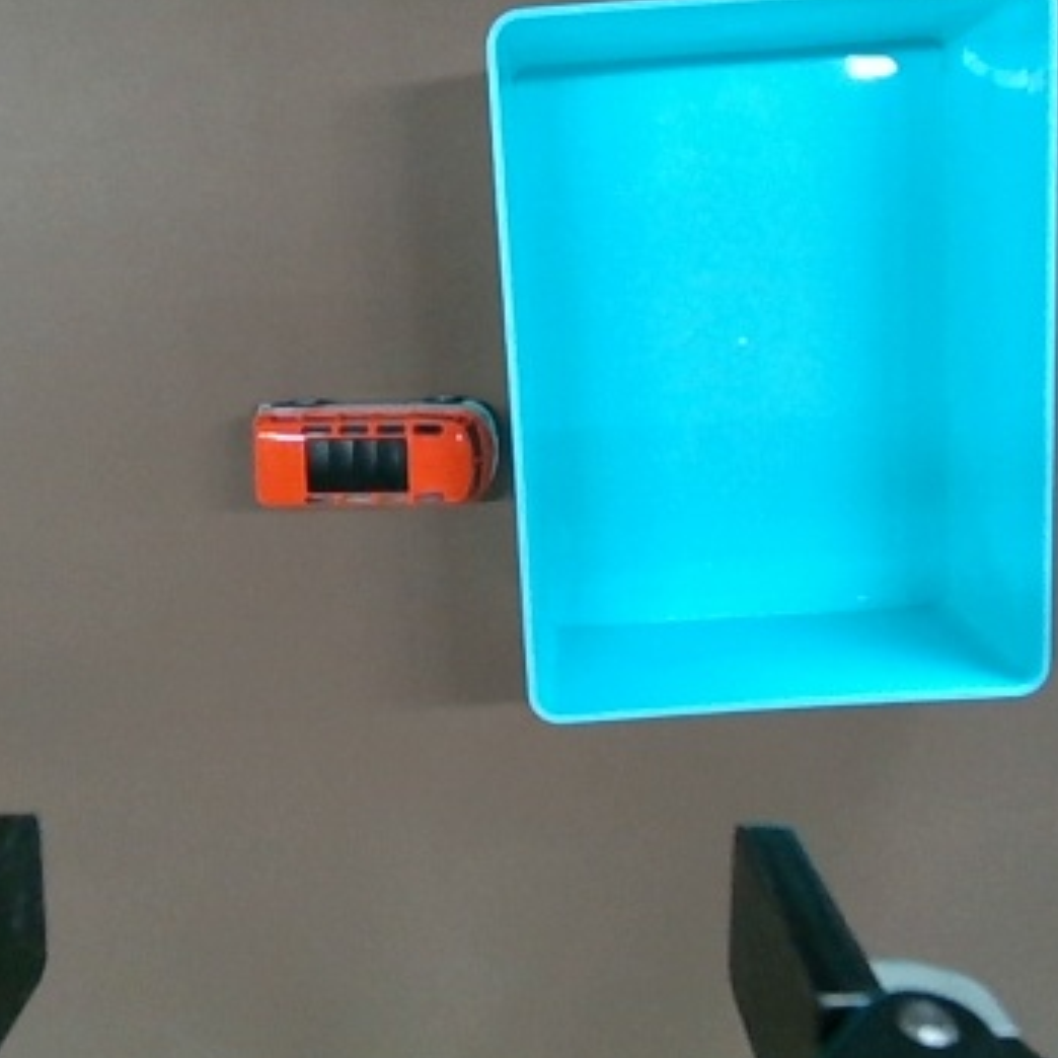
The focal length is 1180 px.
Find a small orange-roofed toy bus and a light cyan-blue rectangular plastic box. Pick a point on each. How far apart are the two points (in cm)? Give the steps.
Small orange-roofed toy bus: at (372, 457), depth: about 57.6 cm
Light cyan-blue rectangular plastic box: at (1004, 342), depth: about 53.6 cm
Gap across the image: about 29.7 cm
Depth gap = 57.6 - 53.6 = 4.0 cm
Distance = sqrt(gap across the image^2 + depth gap^2) = sqrt(29.7^2 + 4.0^2) = 30.0 cm
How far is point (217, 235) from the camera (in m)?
0.615
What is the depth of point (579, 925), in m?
0.674
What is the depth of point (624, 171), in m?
0.604
